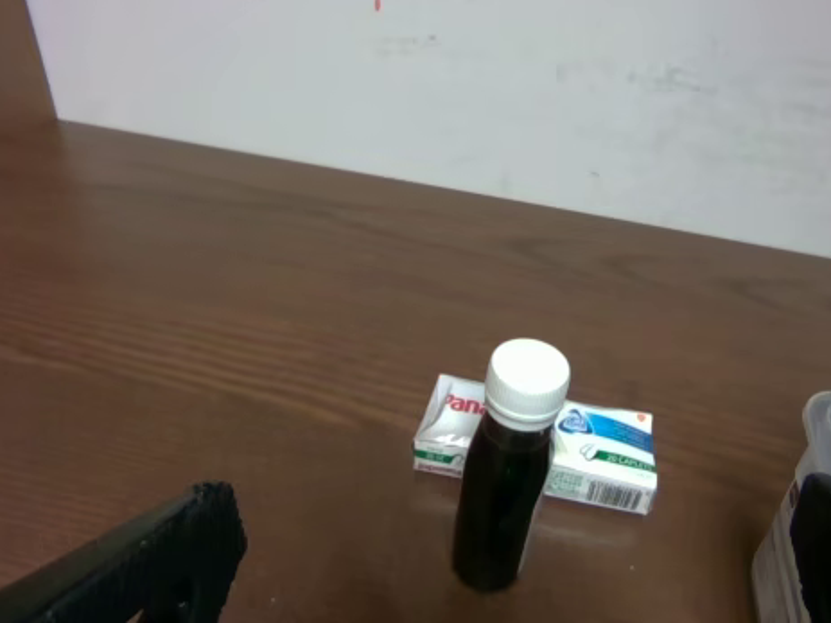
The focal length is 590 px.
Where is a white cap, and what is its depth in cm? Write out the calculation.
Location: (528, 372)
Opposite edges: (516, 427), (537, 342)
Apparent size = √((537 − 516)² + (427 − 342)²) = 88 px
True size ≈ 3.3 cm
Distance = focal length × true size / apparent size = 590 × 3.3 / 88 = 22.1 cm
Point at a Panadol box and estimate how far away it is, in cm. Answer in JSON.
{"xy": [603, 471], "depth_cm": 28.1}
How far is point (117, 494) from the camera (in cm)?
26.9
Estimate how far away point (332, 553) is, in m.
0.259
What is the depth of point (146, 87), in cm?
61.4
